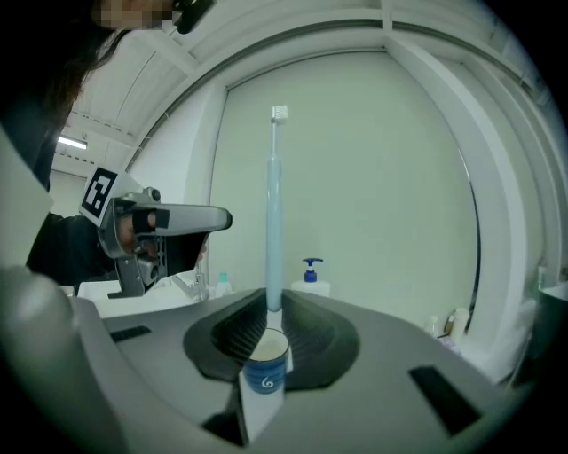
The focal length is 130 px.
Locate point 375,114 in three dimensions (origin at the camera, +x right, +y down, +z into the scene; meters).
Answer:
(0.480, -0.571, 0.481)

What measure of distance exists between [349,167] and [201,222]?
612 mm

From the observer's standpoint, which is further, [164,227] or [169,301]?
[169,301]

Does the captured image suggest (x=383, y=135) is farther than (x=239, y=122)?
No

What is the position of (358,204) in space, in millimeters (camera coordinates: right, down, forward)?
(322, -91, 512)

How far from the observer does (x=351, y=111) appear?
0.527 m

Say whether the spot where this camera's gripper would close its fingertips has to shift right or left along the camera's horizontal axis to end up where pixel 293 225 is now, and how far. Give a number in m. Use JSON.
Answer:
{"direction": "right", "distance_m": 0.058}

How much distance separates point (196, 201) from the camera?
708mm

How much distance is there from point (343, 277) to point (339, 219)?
24.7 centimetres

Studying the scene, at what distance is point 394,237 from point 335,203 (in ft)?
0.956

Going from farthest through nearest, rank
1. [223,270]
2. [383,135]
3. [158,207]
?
[223,270], [383,135], [158,207]

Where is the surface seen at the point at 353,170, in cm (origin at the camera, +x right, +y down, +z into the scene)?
(31.5, -24.4, 52.3)

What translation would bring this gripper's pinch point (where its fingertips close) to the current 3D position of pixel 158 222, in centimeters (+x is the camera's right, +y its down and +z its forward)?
(-11.9, -5.7, 0.2)

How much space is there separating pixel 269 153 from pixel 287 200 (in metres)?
0.291

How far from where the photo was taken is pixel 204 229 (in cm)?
13.0

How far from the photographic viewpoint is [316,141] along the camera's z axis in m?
0.584

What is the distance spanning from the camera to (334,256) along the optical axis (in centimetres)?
53.7

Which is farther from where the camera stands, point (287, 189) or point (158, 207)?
point (287, 189)

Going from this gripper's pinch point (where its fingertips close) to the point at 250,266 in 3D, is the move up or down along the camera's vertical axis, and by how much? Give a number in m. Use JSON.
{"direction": "down", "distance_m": 0.151}

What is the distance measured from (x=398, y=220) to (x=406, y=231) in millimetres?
58

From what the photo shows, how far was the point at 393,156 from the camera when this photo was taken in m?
0.459

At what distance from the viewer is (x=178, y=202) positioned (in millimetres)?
631

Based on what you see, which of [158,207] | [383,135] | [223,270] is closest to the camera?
[158,207]

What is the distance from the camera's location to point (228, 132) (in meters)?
0.801

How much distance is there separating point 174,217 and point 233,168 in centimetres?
73.4

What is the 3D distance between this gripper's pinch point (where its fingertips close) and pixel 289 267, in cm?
50.8

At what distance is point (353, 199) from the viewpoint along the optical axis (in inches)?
20.48
